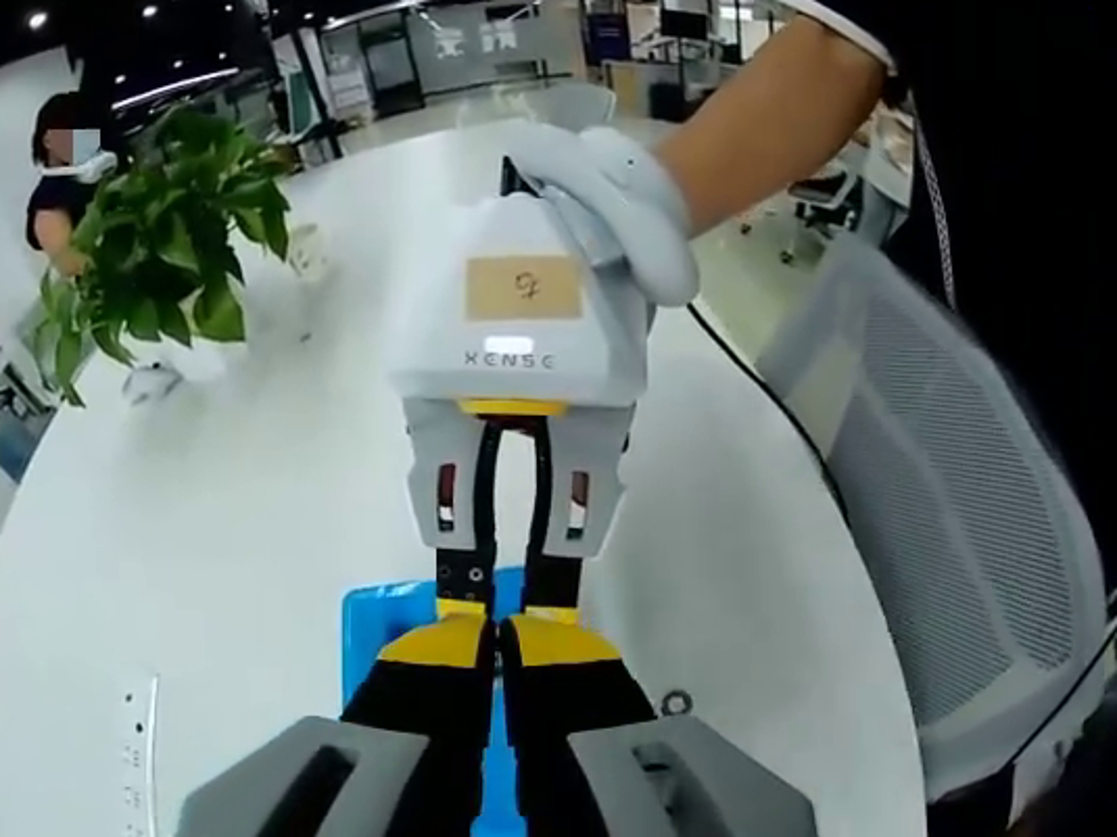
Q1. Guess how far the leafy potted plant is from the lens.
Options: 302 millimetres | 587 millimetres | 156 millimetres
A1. 302 millimetres

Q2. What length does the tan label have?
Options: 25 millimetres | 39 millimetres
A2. 25 millimetres

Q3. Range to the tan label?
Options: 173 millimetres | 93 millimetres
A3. 93 millimetres

